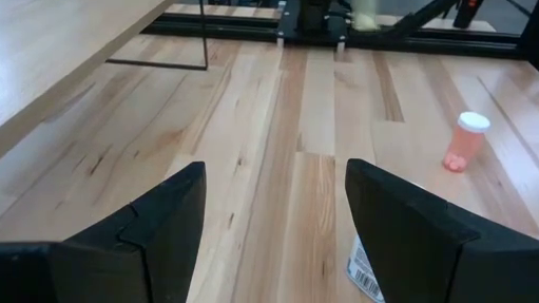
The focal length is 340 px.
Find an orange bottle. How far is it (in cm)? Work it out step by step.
Location: (474, 125)
Endpoints: (453, 171), (477, 114)
Span in pixels = √((477 - 453)² + (171 - 114)²) = 62 px
True span ≈ 6.4 cm
Distance = focal length · true span / span in pixels = 340 · 6.4 / 62 = 35.1 cm
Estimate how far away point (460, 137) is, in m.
0.34
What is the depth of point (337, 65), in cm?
55.8
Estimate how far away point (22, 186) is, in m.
0.35
